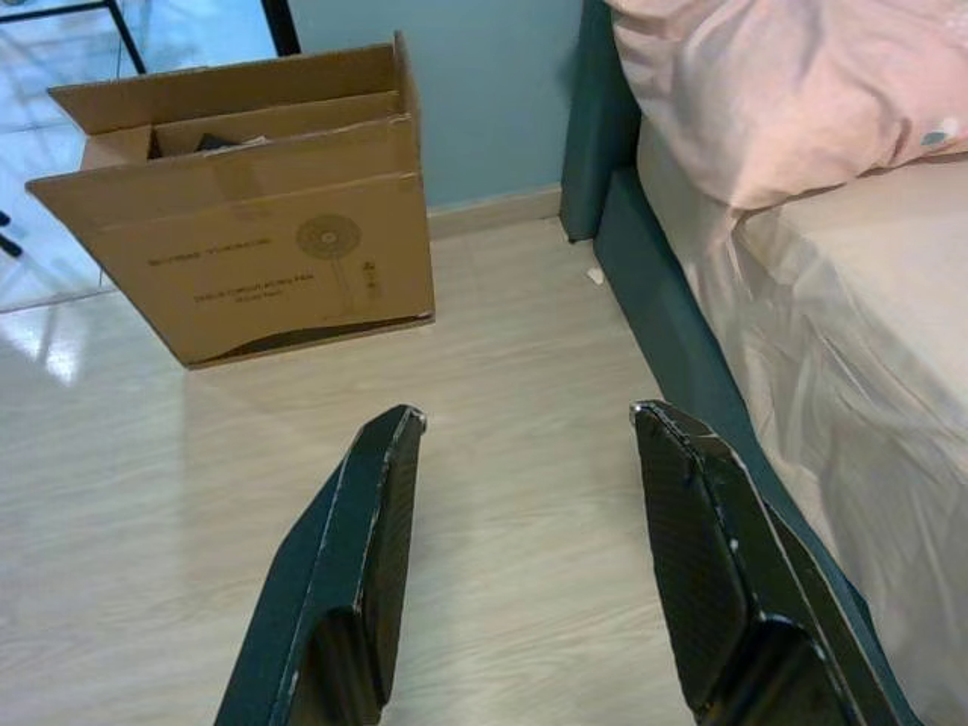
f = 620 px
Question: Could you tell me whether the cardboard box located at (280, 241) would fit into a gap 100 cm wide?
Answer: Yes

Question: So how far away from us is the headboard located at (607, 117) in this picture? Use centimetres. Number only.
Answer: 87.9

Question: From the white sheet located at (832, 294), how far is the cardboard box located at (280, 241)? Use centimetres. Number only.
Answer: 63.4

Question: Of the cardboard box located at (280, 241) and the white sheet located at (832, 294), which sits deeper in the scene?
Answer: cardboard box

